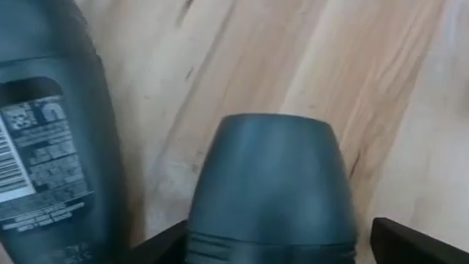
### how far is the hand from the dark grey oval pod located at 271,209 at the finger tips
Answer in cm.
3.6 cm

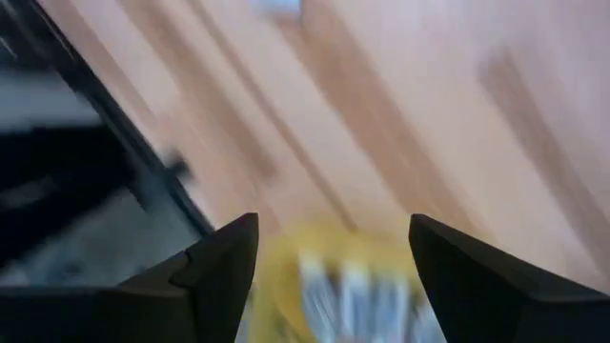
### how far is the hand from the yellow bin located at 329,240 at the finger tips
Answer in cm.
14.3 cm

